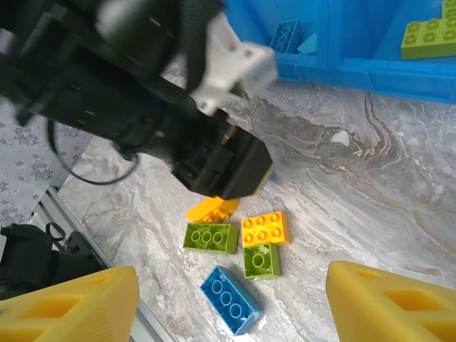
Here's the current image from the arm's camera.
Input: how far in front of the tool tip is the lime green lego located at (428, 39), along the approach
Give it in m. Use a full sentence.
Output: The approach depth from the fingertips to the lime green lego located at (428, 39) is about 0.234 m.
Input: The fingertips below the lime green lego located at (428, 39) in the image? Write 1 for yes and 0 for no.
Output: 1.
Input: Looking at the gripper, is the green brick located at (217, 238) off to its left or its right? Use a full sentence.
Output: Relative to the end effector, the green brick located at (217, 238) falls on the left.
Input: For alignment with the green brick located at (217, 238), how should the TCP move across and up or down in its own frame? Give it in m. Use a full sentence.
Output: To line the gripper up with the green brick located at (217, 238) in its own frame, it should move 0.013 m left and 0.136 m down.
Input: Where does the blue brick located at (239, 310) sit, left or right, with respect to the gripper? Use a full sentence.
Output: From the hand's current position, the blue brick located at (239, 310) is to the right.
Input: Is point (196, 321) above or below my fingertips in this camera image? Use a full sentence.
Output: Point (196, 321) appears below the fingertips in the camera image.
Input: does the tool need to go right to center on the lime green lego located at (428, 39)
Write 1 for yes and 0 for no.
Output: 1
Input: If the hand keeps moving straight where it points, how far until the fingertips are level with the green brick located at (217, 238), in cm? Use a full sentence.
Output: The remaining forward travel before the fingers are even with the green brick located at (217, 238) is 18.9 cm.
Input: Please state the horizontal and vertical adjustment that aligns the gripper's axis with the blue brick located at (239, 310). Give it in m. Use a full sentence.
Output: In the tool frame, pointing the fingers straight at the blue brick located at (239, 310) calls for a shift of 0.010 m right and 0.175 m down.
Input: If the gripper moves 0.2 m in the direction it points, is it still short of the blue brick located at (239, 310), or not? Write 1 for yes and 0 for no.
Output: 0
